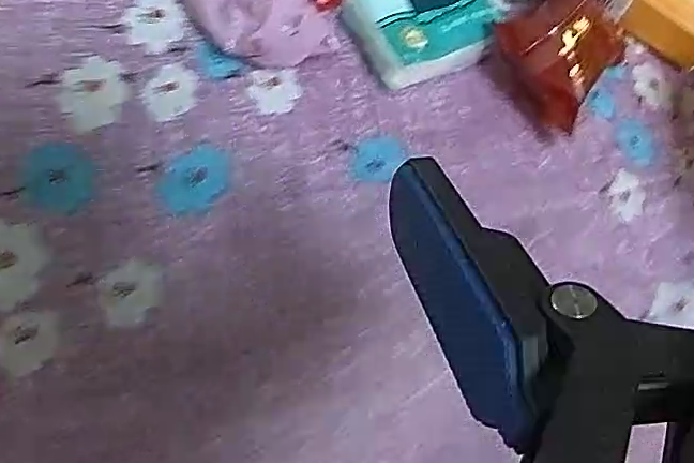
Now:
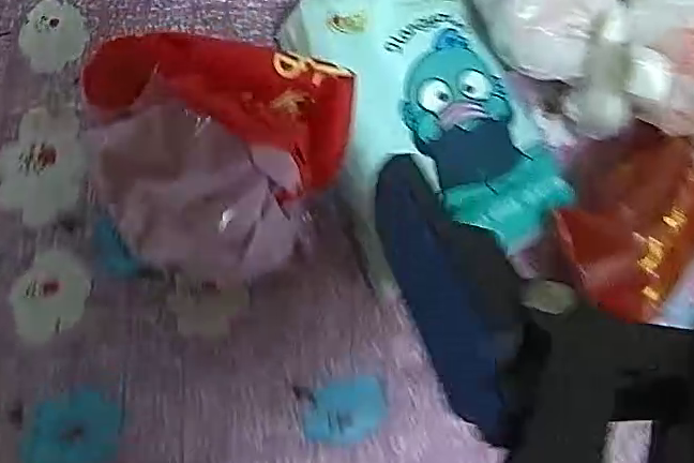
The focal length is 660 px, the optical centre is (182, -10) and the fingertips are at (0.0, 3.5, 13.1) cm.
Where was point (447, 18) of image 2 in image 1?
out of view
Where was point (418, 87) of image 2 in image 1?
out of view
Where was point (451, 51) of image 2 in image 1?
out of view
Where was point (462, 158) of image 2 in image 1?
out of view
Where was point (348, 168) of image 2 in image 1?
[353, 5]
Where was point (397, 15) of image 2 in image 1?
out of view
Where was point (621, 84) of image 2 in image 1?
out of view
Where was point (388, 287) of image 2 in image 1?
[394, 82]
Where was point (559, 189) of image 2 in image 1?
[493, 12]
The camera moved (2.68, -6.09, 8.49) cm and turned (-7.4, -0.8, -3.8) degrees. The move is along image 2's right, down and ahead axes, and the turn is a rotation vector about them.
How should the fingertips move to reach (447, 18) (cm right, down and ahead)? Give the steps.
Same point in image 1: out of view, so can't triangulate
Depth by eye ≈ 15.8 cm
Right of the camera ≈ 6.7 cm
Down from the camera ≈ 0.7 cm
Offset = (right, down, depth) - fingertips = (6.7, 0.7, 15.8) - (0.0, 3.5, 13.1) = (6.7, -2.8, 2.7) cm
If I closed now, would that point be between the fingertips? no
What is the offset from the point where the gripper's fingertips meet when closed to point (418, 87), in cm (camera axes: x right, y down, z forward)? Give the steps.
Same point in image 1: out of view, so can't triangulate
Depth by eye ≈ 14.9 cm
Right of the camera ≈ 5.6 cm
Down from the camera ≈ 2.3 cm
Offset = (right, down, depth) - fingertips = (5.6, 2.3, 14.9) - (0.0, 3.5, 13.1) = (5.6, -1.2, 1.8) cm
If I closed now, would that point be between the fingertips? no
